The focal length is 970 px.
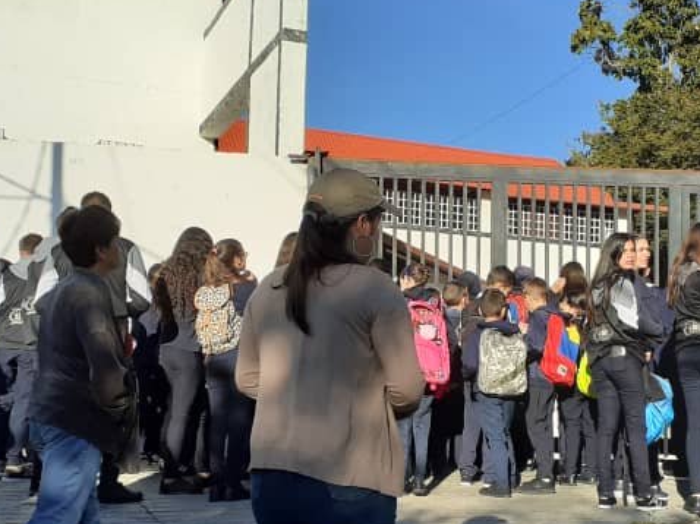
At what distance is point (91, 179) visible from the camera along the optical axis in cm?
1197

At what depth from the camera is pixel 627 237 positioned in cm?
681

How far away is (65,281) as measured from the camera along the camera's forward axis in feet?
13.8

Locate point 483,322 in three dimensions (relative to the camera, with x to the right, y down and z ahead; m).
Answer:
(1.02, 0.47, 7.36)

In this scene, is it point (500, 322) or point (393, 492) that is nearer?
point (393, 492)

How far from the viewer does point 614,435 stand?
699 centimetres

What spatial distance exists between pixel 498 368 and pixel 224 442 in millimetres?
2132

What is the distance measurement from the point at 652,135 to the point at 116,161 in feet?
69.6

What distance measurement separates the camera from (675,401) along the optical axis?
24.5 ft

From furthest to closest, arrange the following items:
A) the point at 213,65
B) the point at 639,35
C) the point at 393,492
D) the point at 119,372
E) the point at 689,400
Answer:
the point at 639,35
the point at 213,65
the point at 689,400
the point at 119,372
the point at 393,492

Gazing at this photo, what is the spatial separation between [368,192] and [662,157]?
27.7 metres

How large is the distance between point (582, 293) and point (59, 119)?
38.0 ft

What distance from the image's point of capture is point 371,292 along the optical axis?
8.78ft

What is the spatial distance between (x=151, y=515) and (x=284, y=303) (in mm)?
4329

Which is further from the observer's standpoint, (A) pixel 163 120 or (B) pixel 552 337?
(A) pixel 163 120

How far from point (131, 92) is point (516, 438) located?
36.4 ft

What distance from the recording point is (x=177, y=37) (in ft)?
57.7

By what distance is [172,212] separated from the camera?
476 inches

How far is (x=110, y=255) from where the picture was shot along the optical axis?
4.28m

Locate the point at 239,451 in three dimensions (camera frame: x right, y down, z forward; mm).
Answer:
(-801, 1381, 6967)

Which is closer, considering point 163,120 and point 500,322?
point 500,322

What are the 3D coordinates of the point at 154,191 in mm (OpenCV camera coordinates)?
(-2395, -854, 12046)

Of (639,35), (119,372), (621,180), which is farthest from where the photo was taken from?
(639,35)
